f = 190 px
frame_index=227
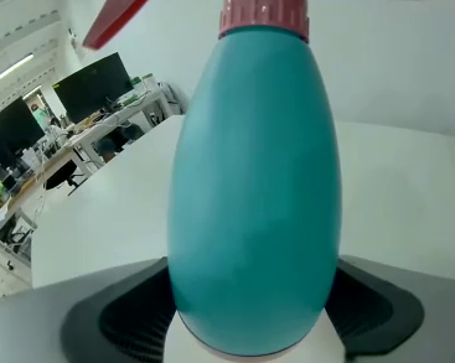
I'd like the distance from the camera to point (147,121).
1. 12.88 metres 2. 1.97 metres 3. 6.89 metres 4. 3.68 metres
2
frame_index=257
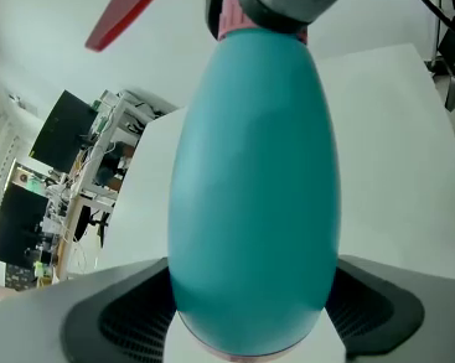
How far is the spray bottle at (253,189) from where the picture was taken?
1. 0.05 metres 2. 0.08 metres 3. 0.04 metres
1
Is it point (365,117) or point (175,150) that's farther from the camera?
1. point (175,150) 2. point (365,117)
1
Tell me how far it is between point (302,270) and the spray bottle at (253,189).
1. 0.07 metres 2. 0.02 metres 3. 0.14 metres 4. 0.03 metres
4
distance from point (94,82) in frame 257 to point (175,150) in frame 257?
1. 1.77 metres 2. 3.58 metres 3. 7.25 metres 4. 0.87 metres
1
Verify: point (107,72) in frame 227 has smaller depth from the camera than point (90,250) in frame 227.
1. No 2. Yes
1
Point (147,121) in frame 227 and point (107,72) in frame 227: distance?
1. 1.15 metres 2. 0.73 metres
2
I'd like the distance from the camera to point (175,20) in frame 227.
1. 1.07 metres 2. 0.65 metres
1
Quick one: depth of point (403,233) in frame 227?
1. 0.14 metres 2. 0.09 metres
1
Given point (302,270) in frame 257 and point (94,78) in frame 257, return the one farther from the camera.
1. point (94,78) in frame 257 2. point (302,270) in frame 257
1
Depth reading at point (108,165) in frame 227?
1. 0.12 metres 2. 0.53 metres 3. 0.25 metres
2
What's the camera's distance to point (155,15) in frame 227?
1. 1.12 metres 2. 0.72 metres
1
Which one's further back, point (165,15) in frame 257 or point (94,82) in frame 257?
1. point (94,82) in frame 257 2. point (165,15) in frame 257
1
